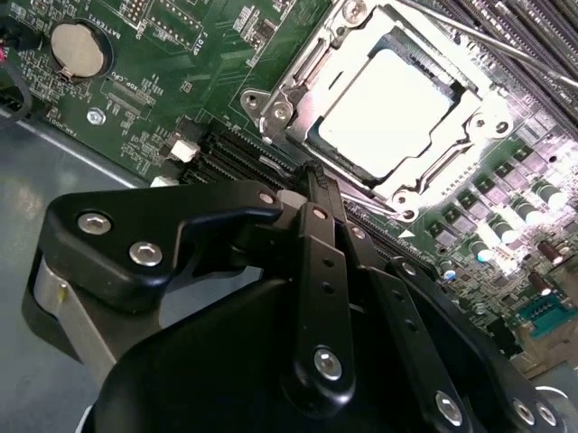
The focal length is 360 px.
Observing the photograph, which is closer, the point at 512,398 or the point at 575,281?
the point at 512,398

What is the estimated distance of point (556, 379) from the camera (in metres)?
0.19

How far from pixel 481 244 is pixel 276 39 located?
5.61 inches

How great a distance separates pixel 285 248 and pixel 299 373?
0.05 metres

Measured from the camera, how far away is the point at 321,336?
0.07 m

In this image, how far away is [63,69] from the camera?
14.3 cm

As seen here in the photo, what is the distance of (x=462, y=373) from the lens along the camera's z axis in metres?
0.09

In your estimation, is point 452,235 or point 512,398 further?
point 452,235

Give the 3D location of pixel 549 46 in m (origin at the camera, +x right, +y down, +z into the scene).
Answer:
(0.101, -0.065, 0.137)

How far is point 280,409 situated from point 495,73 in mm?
150

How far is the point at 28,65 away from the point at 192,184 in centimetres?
10.6

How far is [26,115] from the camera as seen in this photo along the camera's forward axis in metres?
0.14

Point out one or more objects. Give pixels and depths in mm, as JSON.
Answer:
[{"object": "motherboard", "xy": [163, 100], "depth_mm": 155}]

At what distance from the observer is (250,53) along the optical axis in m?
0.14

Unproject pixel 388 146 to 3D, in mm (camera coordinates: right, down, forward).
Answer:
(44, -29, 155)

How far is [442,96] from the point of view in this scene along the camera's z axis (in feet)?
0.47

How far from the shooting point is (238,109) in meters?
0.16

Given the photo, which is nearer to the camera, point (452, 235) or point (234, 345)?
point (234, 345)
